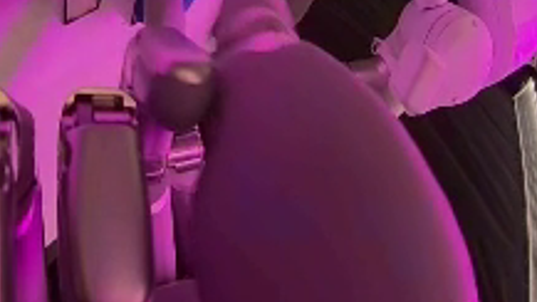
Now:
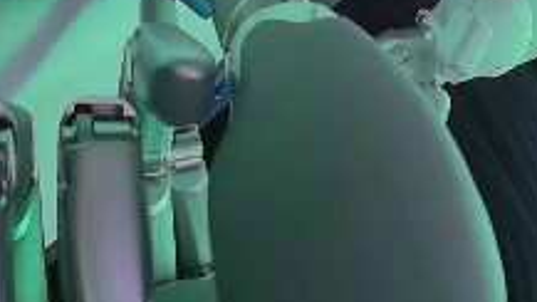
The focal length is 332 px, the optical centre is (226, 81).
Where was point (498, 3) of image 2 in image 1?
[454, 32]
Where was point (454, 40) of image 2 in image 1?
[406, 77]
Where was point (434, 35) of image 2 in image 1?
[387, 69]
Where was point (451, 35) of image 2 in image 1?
[404, 71]
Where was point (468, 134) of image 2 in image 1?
[433, 145]
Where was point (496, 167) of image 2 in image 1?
[461, 177]
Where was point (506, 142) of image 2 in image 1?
[470, 152]
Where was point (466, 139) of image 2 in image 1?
[430, 153]
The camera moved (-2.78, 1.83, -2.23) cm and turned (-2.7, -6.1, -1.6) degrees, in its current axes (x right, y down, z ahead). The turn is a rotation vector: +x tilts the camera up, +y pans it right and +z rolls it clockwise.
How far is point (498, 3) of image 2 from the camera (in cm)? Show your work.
Same point in image 1: (454, 32)
Lens distortion: too large to triangulate
Depth ≈ 27.4 cm
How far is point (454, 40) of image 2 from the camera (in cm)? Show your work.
Same point in image 1: (406, 77)
Lens distortion: too large to triangulate
Depth ≈ 29.7 cm
